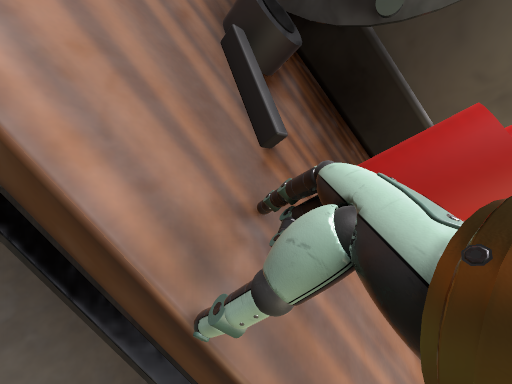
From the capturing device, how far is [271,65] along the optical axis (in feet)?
0.952

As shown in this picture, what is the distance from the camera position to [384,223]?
63 mm

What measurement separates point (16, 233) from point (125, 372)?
538mm

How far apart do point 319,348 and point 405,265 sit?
15.2 centimetres

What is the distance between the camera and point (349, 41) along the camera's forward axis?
39.9 cm

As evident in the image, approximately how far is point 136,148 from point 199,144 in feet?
0.155

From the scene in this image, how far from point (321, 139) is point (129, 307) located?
0.310 m

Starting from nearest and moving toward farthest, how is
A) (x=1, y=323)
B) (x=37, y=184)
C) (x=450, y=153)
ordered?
(x=37, y=184) → (x=450, y=153) → (x=1, y=323)

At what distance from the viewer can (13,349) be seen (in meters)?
0.602

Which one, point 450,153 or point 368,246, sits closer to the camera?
point 368,246

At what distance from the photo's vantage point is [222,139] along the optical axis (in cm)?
19.5

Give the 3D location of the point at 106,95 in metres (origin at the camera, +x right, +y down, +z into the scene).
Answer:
(-0.091, -0.058, 0.140)

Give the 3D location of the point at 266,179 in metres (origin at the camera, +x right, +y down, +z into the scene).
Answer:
(0.010, -0.012, 0.213)

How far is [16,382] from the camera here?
0.583 meters

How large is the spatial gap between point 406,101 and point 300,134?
24.3 centimetres

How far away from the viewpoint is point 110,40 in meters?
0.160

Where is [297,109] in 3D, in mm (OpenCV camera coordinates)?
(60, -119, 334)

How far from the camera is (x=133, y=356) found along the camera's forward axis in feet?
1.812

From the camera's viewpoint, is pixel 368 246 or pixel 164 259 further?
pixel 164 259

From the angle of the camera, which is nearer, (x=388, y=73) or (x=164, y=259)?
(x=164, y=259)

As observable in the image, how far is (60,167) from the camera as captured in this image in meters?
0.108

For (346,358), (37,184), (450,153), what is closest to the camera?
(37,184)
